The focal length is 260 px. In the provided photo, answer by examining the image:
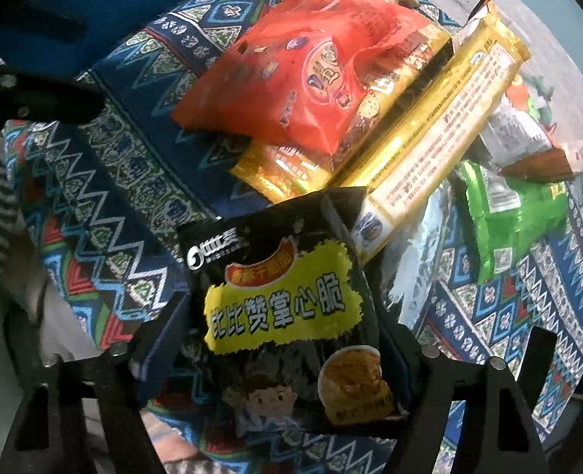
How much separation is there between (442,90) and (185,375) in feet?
0.612

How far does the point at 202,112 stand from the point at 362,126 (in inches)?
3.29

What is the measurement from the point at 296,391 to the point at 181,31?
0.218 meters

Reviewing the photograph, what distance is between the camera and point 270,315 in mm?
88

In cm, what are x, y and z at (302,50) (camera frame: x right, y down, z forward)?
(0.7, -8.4, 9.7)

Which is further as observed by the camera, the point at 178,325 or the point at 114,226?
the point at 114,226

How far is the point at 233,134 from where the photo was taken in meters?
0.141

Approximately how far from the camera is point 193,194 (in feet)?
0.436

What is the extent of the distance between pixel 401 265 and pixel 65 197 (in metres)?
0.191

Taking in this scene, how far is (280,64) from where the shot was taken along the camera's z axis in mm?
100

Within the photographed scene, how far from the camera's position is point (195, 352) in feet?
0.361

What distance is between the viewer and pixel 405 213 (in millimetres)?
108

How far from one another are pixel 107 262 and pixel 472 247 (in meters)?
0.235

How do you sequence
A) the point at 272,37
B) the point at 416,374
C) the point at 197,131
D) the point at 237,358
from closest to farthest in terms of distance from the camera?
1. the point at 416,374
2. the point at 237,358
3. the point at 272,37
4. the point at 197,131

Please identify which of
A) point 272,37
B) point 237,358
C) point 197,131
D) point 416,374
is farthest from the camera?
point 197,131

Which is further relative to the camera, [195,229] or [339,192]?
[195,229]

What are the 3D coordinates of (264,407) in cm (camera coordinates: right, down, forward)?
(-0.9, 6.1, 7.9)

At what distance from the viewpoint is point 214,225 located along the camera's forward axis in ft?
0.360

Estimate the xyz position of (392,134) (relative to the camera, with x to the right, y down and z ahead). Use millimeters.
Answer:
(47, -46, 106)

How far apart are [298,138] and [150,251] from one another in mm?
91

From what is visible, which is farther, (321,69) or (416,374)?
(321,69)

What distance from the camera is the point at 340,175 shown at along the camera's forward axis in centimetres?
11.7

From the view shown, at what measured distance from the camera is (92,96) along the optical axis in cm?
7.0
